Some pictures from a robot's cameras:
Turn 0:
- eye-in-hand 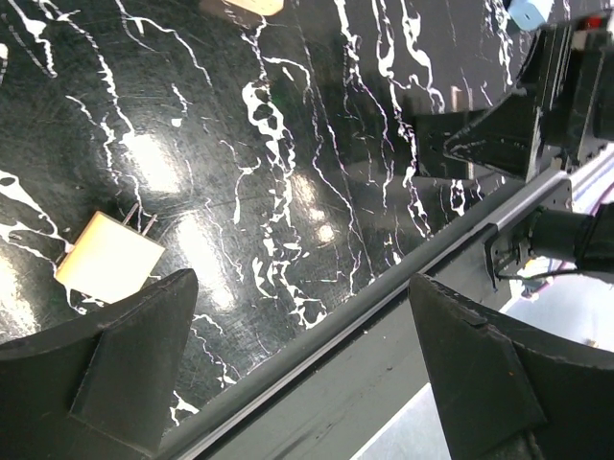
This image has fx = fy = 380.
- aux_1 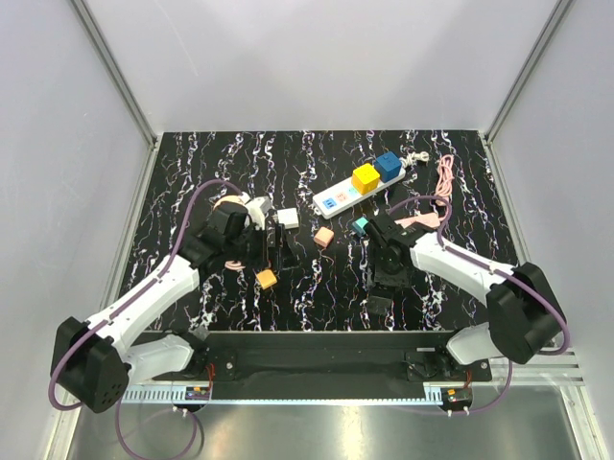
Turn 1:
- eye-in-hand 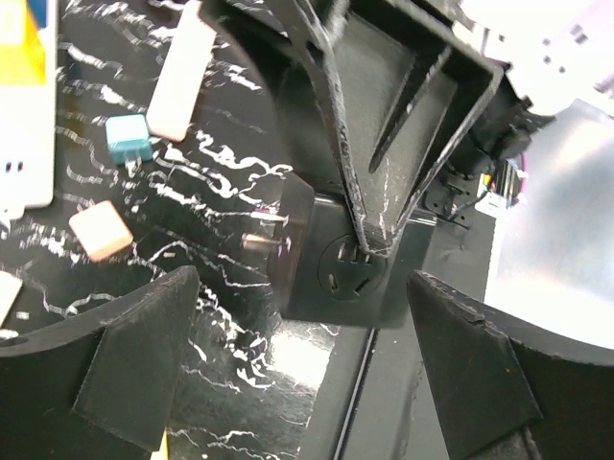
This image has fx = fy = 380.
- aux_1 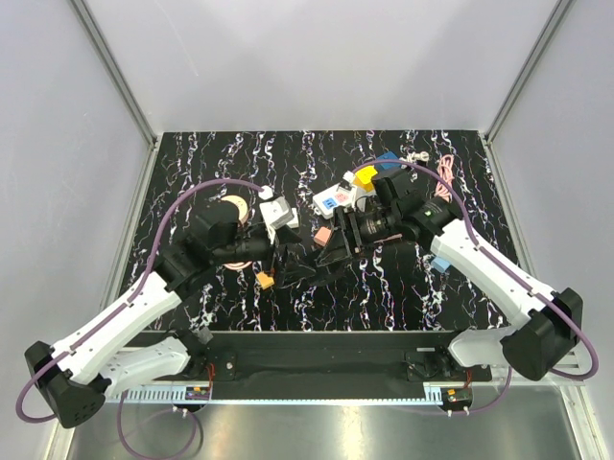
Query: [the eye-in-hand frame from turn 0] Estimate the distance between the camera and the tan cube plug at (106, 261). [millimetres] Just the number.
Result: 207
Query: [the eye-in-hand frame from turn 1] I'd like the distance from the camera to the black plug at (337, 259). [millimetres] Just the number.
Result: 153
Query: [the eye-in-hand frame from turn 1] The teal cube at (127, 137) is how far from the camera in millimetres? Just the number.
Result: 405
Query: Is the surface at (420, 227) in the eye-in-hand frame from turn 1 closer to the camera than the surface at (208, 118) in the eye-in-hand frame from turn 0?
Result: yes
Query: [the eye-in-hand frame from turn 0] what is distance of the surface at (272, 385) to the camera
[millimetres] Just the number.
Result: 329
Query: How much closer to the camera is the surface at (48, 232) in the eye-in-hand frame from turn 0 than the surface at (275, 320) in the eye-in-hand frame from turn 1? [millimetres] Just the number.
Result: 185
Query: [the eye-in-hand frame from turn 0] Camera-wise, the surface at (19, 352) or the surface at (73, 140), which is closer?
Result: surface at (19, 352)
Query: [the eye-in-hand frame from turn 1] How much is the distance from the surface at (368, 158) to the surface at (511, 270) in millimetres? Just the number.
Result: 431
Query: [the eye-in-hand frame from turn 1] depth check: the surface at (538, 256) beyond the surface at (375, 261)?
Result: yes
